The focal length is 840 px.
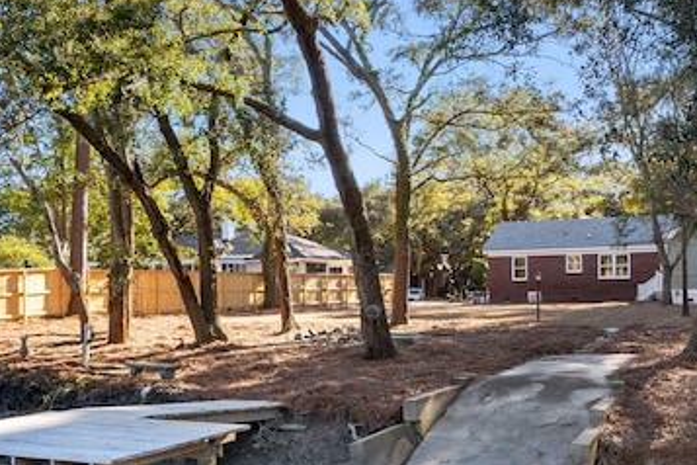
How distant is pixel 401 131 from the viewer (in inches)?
864

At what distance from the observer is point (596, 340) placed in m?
17.7

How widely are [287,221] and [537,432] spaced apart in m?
16.7

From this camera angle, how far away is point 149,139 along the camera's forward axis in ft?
63.5

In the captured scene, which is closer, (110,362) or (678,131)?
(678,131)

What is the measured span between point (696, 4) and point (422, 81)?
528 inches

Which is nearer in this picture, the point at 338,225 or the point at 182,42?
the point at 182,42

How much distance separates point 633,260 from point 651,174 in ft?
63.2

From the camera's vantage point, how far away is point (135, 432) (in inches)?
384

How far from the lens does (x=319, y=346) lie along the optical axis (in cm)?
1726

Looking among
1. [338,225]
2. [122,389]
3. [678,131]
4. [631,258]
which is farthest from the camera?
[338,225]

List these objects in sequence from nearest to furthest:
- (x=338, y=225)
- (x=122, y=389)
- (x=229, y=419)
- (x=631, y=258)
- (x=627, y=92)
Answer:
(x=229, y=419), (x=122, y=389), (x=627, y=92), (x=631, y=258), (x=338, y=225)

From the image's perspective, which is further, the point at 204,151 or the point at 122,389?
the point at 204,151

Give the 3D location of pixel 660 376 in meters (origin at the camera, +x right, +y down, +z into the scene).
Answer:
(4.82, 2.21, 12.61)

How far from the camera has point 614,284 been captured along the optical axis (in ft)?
119

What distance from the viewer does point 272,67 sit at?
78.4 feet

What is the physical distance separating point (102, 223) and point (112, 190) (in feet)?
65.4

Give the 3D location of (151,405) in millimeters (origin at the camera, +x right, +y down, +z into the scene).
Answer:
(-2917, 2567, 12400)

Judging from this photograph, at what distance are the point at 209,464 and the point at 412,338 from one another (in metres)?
8.37

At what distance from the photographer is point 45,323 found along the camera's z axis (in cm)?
2465

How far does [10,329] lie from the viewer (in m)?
22.7

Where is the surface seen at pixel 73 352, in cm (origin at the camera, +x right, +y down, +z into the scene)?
(-579, 255, 1780)

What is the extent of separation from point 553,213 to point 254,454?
3895 cm
